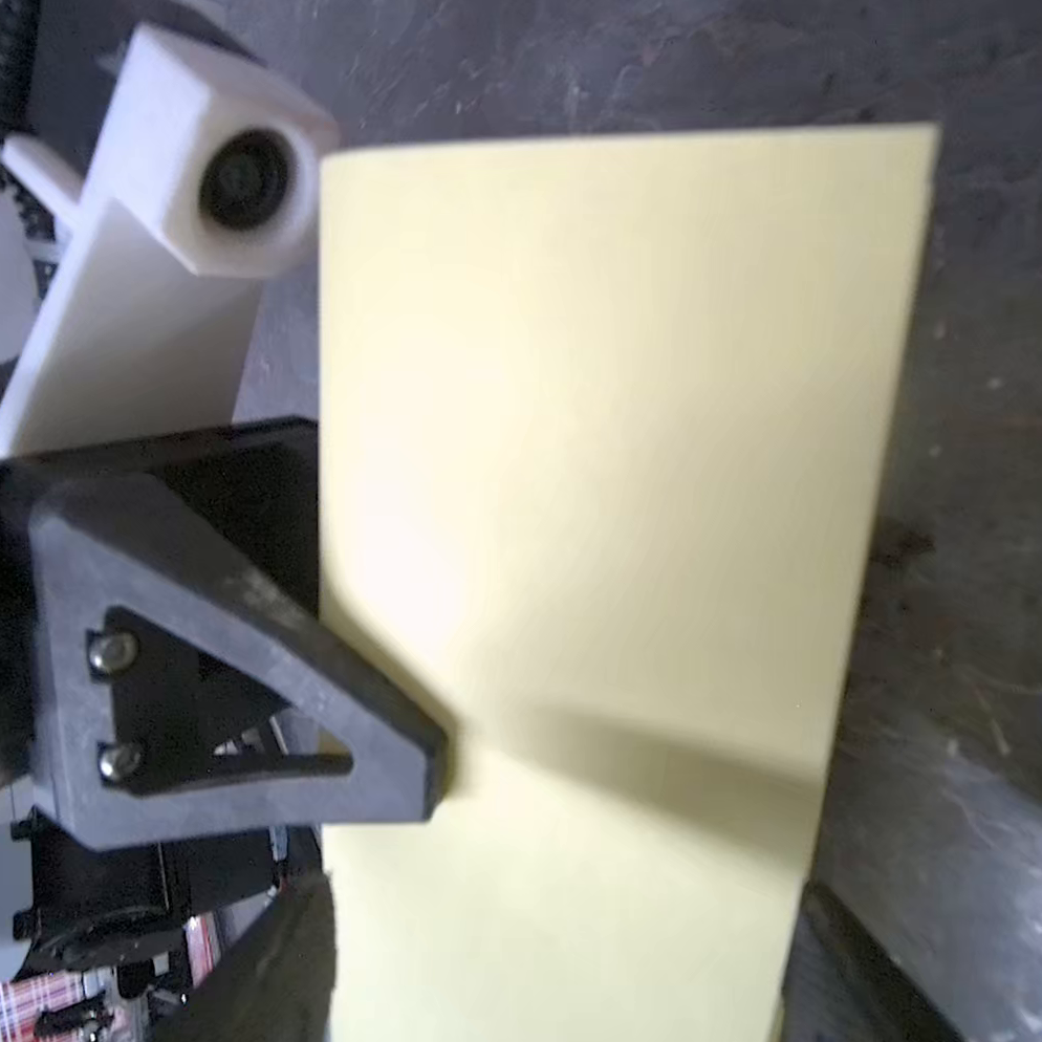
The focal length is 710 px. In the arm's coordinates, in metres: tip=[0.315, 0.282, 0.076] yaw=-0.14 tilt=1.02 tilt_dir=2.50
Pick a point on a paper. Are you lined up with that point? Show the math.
Paper: at (617, 321)
Going straight down, the gripper lands at: (634, 876)
Offset right in the image ~ 0.010 m, after correcting for the viewing angle (in raw pixels, the point is left of the landing spot)
Offset up in the image ~ 0.071 m
Image right, in the arm's axes = (cos(yaw), sin(yaw)) = (cos(-0.14), sin(-0.14)) = (0.990, -0.140)
Image up, in the arm's axes = (-sin(yaw), cos(yaw)) = (0.140, 0.990)
Move = offset right * image right + offset up * image up = 0.010 * (0.990, -0.140) + 0.071 * (0.140, 0.990) = (0.020, 0.069) m
Target = tip + move = (0.315, 0.282) + (0.020, 0.069) = (0.335, 0.351) m
Distance to move = sqrt(0.020**2 + 0.069**2) = 0.072 m
Lined up (within 0.02 m)? 0.072 >= 0.02, so no
